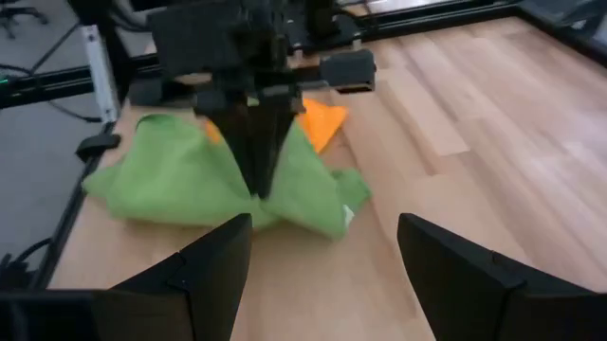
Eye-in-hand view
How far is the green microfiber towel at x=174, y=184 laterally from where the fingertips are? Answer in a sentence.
I'd say 13.6 centimeters to the left.
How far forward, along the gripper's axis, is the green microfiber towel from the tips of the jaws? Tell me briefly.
17.9 centimeters more.
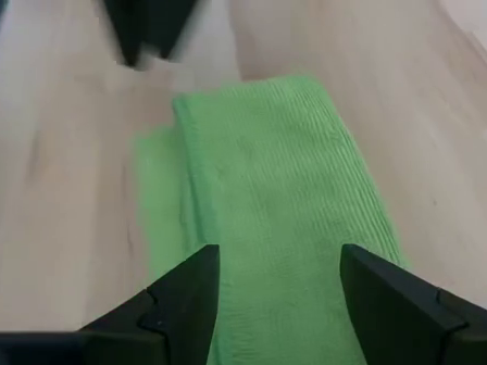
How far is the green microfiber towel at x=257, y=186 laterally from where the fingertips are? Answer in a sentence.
I'd say 0.9 centimeters to the left.
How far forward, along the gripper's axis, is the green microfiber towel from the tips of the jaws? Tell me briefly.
7.0 centimeters more.
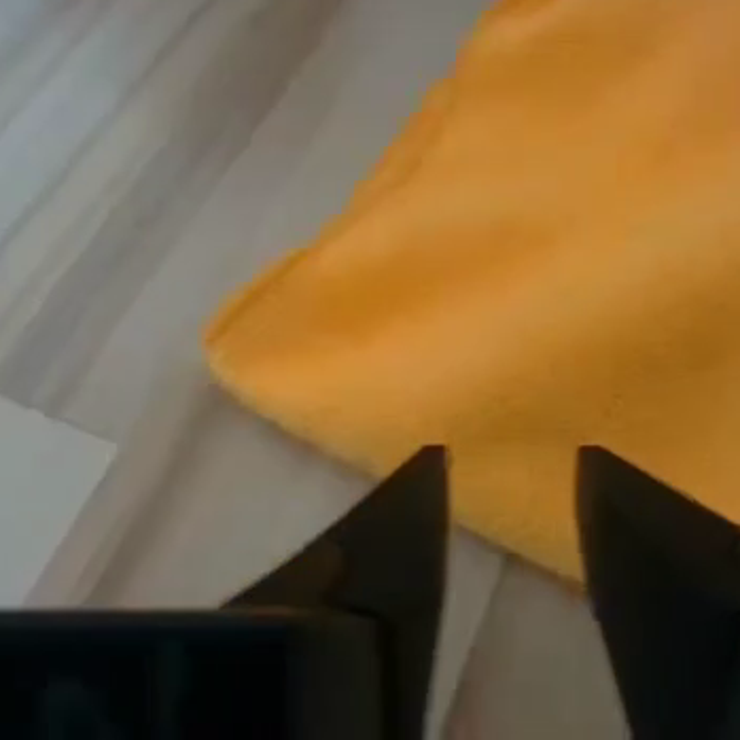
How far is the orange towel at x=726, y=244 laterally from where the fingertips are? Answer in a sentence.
I'd say 5.2 centimeters to the right.
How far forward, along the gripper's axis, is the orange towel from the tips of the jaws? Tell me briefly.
6.4 centimeters more.
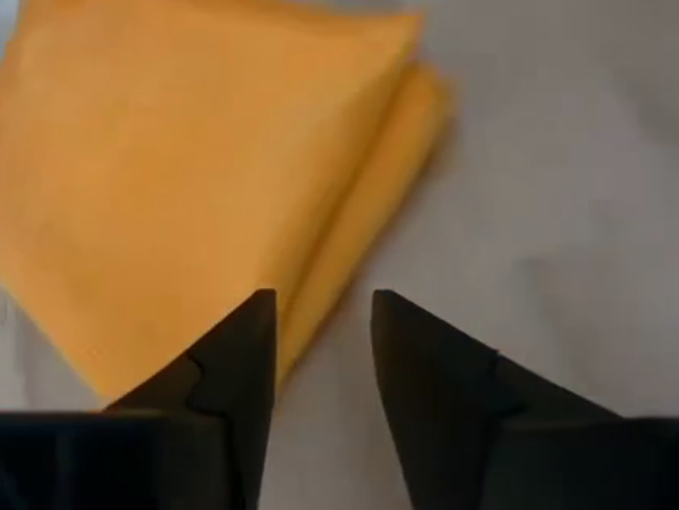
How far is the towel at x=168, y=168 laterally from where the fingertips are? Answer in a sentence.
I'd say 5.3 centimeters to the left.
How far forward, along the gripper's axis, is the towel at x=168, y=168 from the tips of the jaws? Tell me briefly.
8.3 centimeters more.
